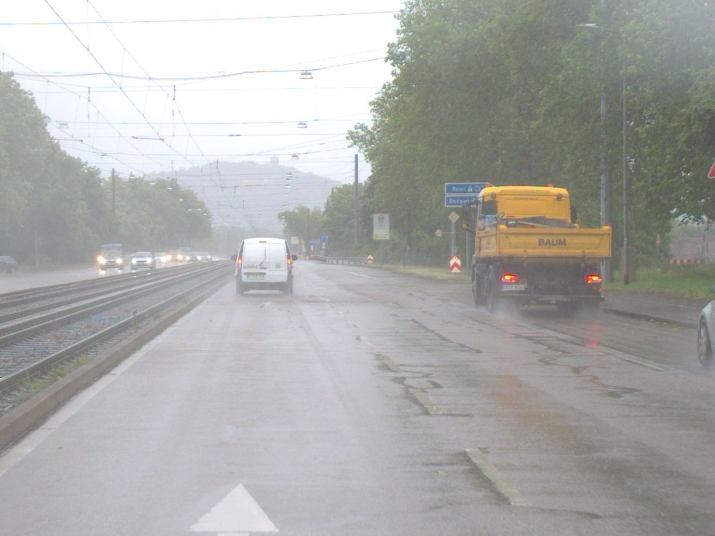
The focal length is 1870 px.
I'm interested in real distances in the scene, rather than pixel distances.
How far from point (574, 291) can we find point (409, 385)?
21.8 metres

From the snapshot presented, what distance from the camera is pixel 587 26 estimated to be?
3045 inches

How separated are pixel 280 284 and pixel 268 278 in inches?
16.4

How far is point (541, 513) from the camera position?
35.5ft

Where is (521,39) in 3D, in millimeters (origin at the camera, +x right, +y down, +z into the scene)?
(6725, -9305, 76969)

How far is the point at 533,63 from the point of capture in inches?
3070

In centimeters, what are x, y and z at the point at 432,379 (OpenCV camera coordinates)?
(84, 124, 2101)

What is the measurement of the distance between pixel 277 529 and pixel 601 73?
59.7 meters

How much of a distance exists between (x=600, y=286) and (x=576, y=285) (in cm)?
80

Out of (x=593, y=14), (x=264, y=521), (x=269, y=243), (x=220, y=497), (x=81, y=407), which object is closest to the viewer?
(x=264, y=521)

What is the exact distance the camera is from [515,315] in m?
40.5

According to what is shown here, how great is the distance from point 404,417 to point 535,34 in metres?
62.0

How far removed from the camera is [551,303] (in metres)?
40.8

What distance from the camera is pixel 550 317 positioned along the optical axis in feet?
133

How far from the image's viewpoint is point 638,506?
10969 mm

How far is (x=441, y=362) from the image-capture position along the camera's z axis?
2375cm

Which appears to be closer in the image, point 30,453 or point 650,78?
point 30,453

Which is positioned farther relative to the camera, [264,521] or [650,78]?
[650,78]

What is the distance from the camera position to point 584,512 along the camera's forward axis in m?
10.8

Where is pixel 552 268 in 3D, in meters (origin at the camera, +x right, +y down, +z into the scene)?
(4.29, 0.00, 41.26)

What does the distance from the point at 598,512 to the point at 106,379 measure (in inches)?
394

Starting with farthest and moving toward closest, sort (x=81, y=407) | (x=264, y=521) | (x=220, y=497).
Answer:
(x=81, y=407) > (x=220, y=497) > (x=264, y=521)

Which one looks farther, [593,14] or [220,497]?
[593,14]
